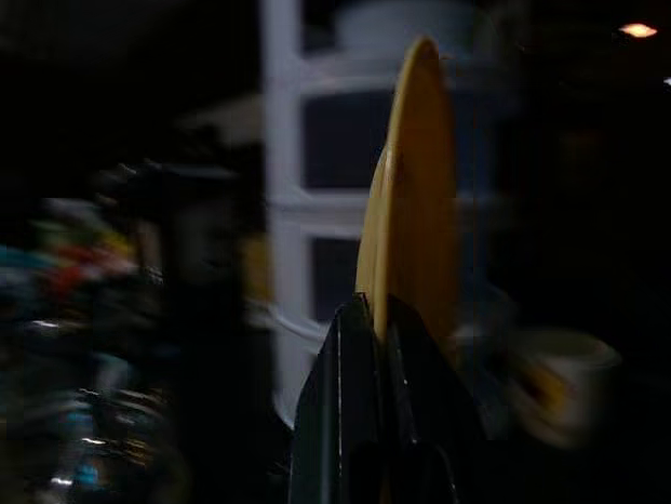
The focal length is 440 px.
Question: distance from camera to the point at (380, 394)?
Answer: 7.5 cm

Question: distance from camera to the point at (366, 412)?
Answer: 6.8 cm

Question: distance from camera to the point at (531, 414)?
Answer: 41.9 cm

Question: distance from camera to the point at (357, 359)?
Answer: 7.8 cm

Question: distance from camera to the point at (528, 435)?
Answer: 42.2 cm

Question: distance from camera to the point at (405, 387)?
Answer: 7.2 cm

